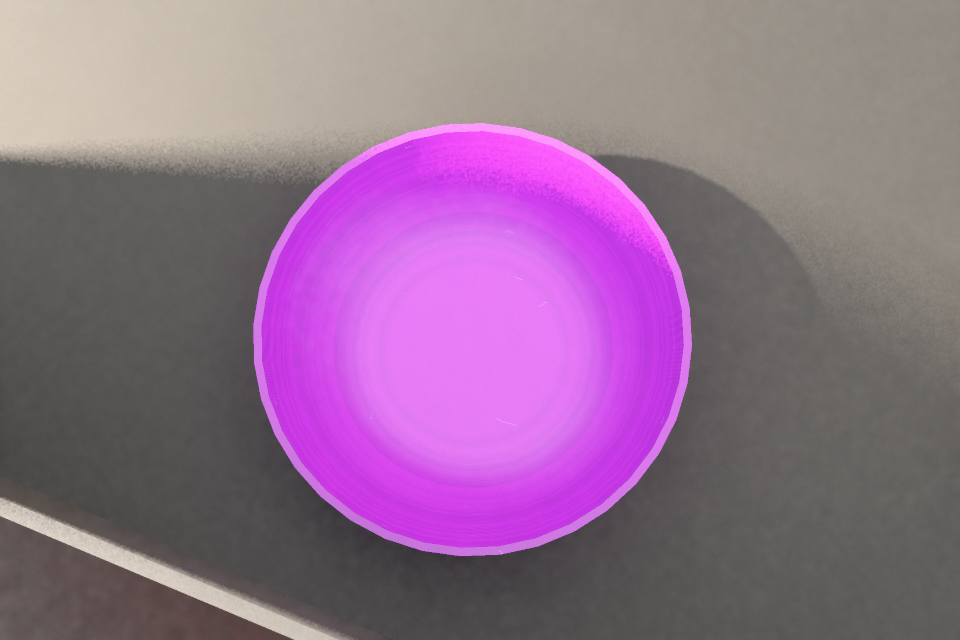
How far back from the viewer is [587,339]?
2.146 ft

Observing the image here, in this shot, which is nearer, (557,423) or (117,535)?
(117,535)

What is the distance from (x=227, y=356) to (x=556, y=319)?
130 millimetres

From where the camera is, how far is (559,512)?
0.618 meters

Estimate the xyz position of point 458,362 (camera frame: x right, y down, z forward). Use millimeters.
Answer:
(-8, 17, 654)

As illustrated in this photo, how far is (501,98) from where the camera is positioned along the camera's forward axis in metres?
0.677

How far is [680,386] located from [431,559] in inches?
4.66

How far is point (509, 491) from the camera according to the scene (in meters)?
0.636

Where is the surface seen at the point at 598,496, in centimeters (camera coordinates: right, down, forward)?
(4.3, 6.5, 61.4)

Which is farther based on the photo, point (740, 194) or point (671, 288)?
point (740, 194)

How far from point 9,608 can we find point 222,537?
8.5cm

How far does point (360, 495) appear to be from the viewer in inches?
24.45

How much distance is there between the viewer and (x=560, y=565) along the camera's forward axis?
644 millimetres

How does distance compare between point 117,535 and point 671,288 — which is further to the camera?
point 671,288

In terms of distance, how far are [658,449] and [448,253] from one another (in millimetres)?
118

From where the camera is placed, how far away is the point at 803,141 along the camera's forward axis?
67.2cm

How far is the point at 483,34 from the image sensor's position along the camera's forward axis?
26.84 inches

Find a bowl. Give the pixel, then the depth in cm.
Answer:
[472,339], 65.6 cm
